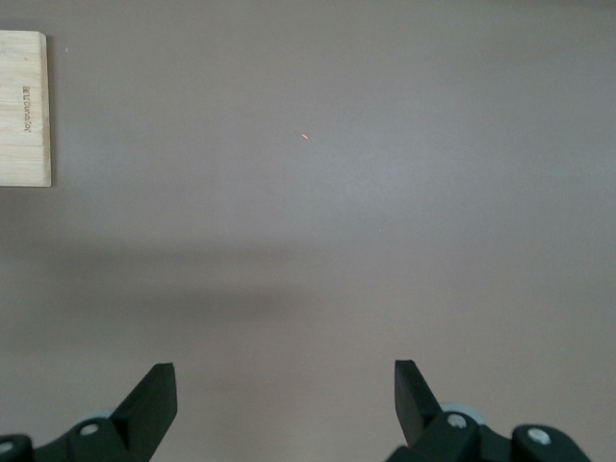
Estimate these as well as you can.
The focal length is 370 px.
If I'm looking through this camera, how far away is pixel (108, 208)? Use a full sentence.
Pixel (108, 208) is at a depth of 604mm.
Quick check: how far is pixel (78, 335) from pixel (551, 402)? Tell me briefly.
Straight-line distance, pixel (78, 335) to pixel (551, 402): 811mm.
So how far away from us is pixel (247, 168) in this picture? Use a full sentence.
The camera depth at pixel (247, 168) is 600mm.
